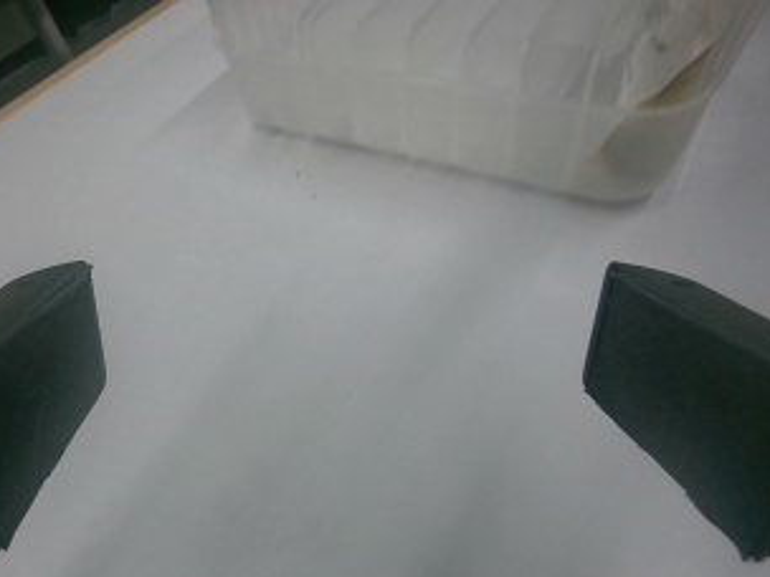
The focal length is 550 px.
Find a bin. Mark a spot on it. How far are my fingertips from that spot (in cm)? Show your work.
Where the fingertips would meet: pixel (331, 280), depth ≈ 10.8 cm
Bin: pixel (479, 89), depth ≈ 20.7 cm
Ahead = object depth − fingertip depth = 20.7 − 10.8 = 9.9 cm
Right of the fingertips ≈ 6.1 cm
Down from the fingertips ≈ -7.6 cm
Distance = √(ahead² + right² + down²) = √(9.9² + 6.1² + (-7.6)²) = 13.9 cm
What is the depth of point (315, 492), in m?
0.173
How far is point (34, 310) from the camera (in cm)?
7.8
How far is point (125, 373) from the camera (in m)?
0.217
